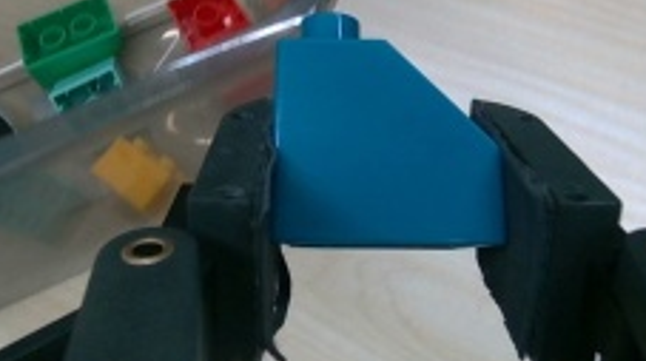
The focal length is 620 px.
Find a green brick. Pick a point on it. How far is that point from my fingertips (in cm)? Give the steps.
Where the fingertips would meet: pixel (372, 143), depth ≈ 11.2 cm
Green brick: pixel (69, 41), depth ≈ 31.3 cm
Ahead = object depth − fingertip depth = 31.3 − 11.2 = 20.1 cm
Right of the fingertips ≈ -13.8 cm
Down from the fingertips ≈ -4.0 cm
Straight-line distance = √(ahead² + right² + down²) = √(20.1² + (-13.8)² + (-4.0)²) = 24.7 cm
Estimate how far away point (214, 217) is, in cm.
7.4
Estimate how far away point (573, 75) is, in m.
0.303
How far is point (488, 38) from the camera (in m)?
0.317
